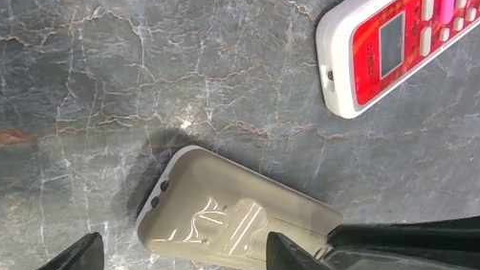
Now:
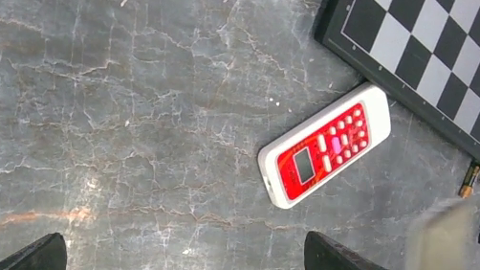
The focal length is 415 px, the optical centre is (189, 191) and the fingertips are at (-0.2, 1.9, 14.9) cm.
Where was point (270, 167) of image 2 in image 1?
[339, 48]
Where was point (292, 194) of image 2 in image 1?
[363, 96]
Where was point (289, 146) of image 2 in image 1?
[377, 10]
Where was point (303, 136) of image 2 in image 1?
out of view
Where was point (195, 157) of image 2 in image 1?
[220, 19]
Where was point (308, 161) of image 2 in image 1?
[399, 38]
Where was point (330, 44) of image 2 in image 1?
out of view
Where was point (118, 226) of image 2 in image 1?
[78, 153]
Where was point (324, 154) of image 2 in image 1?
[426, 25]
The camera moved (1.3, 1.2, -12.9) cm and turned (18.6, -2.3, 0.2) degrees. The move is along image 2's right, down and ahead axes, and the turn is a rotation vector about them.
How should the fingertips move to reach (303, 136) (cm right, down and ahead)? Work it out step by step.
Match in image 1: out of view, so can't triangulate
Depth by eye ≈ 31.6 cm
Right of the camera = (x - centre x) · depth / focal length = (303 - 189) · 31.6 / 415 = 8.7 cm
Down from the camera = (y - centre y) · depth / focal length = (136 - 191) · 31.6 / 415 = -4.2 cm
From the fingertips = (right, down, depth) - fingertips = (8.7, -4.2, 31.6) - (-0.2, 1.9, 14.9) = (8.9, -6.1, 16.7) cm
Between the fingers? no
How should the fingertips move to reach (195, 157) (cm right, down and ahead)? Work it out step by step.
Match in image 1: (220, 19)
Lens distortion: small
Without the rotation = (220, 19) rotated by (-18.6, 2.3, -0.2) degrees = (234, 162)
Parallax in x = 234 - 195 = 39 px
Pixels from centre = 234 - 189 = 45 px
Depth = (focal length · move right - pixels from centre · move ahead) / parallax = (415 · 1.3 - 45 · (-12.9)) / 39 = (539.5 - (-580.5)) / 39 = 1120 / 39 = 28.7 cm
Right of the camera = (x - centre x) · depth / focal length = (195 - 189) · 28.7 / 415 = 0.4 cm
Down from the camera = (y - centre y) · depth / focal length = (157 - 191) · 28.7 / 415 = -2.4 cm
From the fingertips = (right, down, depth) - fingertips = (0.4, -2.4, 28.7) - (-0.2, 1.9, 14.9) = (0.6, -4.3, 13.8) cm
Between the fingers? no
